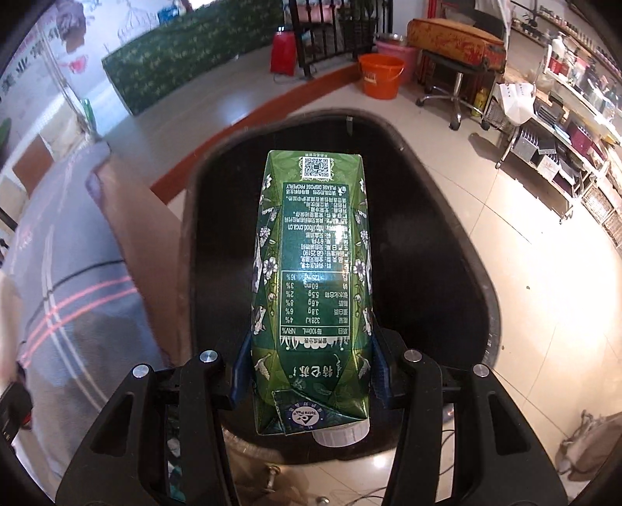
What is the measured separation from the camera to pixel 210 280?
0.610 ft

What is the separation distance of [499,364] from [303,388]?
2.760ft

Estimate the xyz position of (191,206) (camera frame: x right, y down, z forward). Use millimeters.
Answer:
(-105, -40, 185)

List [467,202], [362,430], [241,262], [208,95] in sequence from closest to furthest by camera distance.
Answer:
[362,430] < [241,262] < [467,202] < [208,95]

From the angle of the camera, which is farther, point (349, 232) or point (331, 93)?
point (331, 93)

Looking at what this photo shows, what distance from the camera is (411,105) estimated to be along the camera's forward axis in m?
1.193

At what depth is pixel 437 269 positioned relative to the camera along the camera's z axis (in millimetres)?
166

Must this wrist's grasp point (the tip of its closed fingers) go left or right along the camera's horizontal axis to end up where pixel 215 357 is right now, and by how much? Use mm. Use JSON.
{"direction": "left", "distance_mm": 35}

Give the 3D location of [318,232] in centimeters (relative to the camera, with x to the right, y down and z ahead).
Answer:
(0.2, -0.8, 9.5)

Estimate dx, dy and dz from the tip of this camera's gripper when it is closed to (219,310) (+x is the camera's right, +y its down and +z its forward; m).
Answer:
(-0.080, 0.013, 0.059)

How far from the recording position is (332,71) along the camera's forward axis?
1223mm

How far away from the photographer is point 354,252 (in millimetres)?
96

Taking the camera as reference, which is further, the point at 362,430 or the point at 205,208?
the point at 205,208

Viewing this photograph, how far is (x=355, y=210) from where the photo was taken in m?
0.102

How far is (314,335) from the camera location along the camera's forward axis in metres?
0.084

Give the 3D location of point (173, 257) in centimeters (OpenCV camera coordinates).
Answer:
(-22.2, 0.9, 33.6)

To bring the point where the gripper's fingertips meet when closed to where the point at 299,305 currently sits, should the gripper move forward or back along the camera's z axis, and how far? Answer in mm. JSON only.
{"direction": "back", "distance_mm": 43}

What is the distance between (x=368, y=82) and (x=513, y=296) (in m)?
1.370

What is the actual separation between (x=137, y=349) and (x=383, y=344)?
20.8 cm

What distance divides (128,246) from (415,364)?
0.268m

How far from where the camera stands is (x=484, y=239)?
29.50 inches

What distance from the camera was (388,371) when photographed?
0.070 m

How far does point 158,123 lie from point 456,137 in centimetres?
191.5

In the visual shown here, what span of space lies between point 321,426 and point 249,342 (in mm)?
45

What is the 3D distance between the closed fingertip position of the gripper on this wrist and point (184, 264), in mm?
103

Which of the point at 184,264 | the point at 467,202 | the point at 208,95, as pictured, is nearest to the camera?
the point at 184,264
